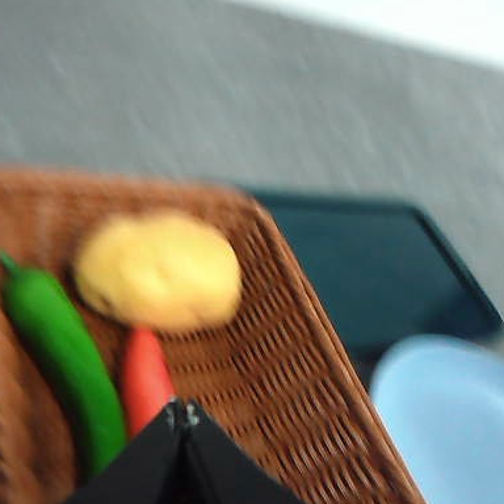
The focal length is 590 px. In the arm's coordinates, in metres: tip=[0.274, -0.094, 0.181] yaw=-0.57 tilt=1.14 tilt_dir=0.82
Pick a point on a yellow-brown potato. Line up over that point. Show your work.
Yellow-brown potato: at (159, 268)
Where the gripper would land: below the image
Gap right in the image ~ 0.024 m
Gap up in the image ~ 0.153 m
Image right, in the arm's axes = (cos(yaw), sin(yaw)) = (cos(-0.57), sin(-0.57)) = (0.842, -0.540)
Image up, in the arm's axes = (-sin(yaw), cos(yaw)) = (0.540, 0.842)
Move = gap right * image right + gap up * image up = 0.024 * (0.842, -0.540) + 0.153 * (0.540, 0.842) = (0.103, 0.116) m
New position = tip + move = (0.274, -0.094) + (0.103, 0.116) = (0.377, 0.022) m
Length of the move = sqrt(0.103**2 + 0.116**2) = 0.155 m
Lined up before moving (within 0.02 m)? 0.155 >= 0.02, so no
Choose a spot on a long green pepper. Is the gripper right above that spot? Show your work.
Long green pepper: at (67, 360)
Where the gripper would land: below the image
Gap right in the image ~ -0.009 m
Gap up in the image ~ 0.107 m
Image right, in the arm's axes = (cos(yaw), sin(yaw)) = (cos(-0.57), sin(-0.57)) = (0.842, -0.540)
Image up, in the arm's axes = (-sin(yaw), cos(yaw)) = (0.540, 0.842)
Move = gap right * image right + gap up * image up = -0.009 * (0.842, -0.540) + 0.107 * (0.540, 0.842) = (0.050, 0.095) m
New position = tip + move = (0.274, -0.094) + (0.050, 0.095) = (0.324, 0.001) m
Length of the move = sqrt(0.050**2 + 0.095**2) = 0.107 m
Lined up (within 0.02 m)? 0.107 >= 0.02, so no
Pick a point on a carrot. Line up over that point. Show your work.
Carrot: at (143, 378)
Where the gripper would land: below the image
Gap right in the image ~ 0.030 m
Gap up in the image ~ 0.109 m
Image right, in the arm's axes = (cos(yaw), sin(yaw)) = (cos(-0.57), sin(-0.57)) = (0.842, -0.540)
Image up, in the arm's axes = (-sin(yaw), cos(yaw)) = (0.540, 0.842)
Move = gap right * image right + gap up * image up = 0.030 * (0.842, -0.540) + 0.109 * (0.540, 0.842) = (0.084, 0.076) m
New position = tip + move = (0.274, -0.094) + (0.084, 0.076) = (0.358, -0.018) m
Length of the move = sqrt(0.084**2 + 0.076**2) = 0.113 m
Lined up before moving (within 0.02 m)? 0.113 >= 0.02, so no
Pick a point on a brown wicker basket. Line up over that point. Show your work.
Brown wicker basket: at (290, 378)
Where the gripper would land: below the image
Gap right in the image ~ 0.113 m
Gap up in the image ~ 0.129 m
Image right, in the arm's axes = (cos(yaw), sin(yaw)) = (cos(-0.57), sin(-0.57)) = (0.842, -0.540)
Image up, in the arm's axes = (-sin(yaw), cos(yaw)) = (0.540, 0.842)
Move = gap right * image right + gap up * image up = 0.113 * (0.842, -0.540) + 0.129 * (0.540, 0.842) = (0.165, 0.048) m
New position = tip + move = (0.274, -0.094) + (0.165, 0.048) = (0.439, -0.046) m
Length of the move = sqrt(0.165**2 + 0.048**2) = 0.172 m
Lined up before moving (within 0.02 m)? 0.172 >= 0.02, so no
